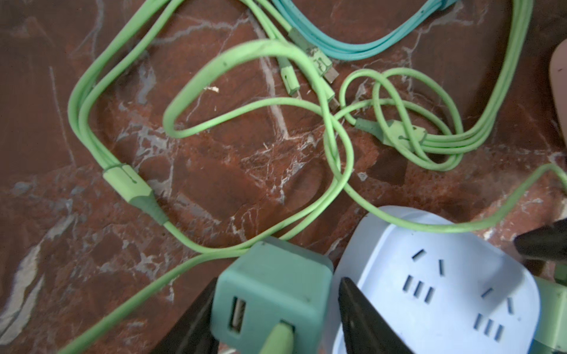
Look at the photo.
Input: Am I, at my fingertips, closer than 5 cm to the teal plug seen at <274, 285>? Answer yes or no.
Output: Yes.
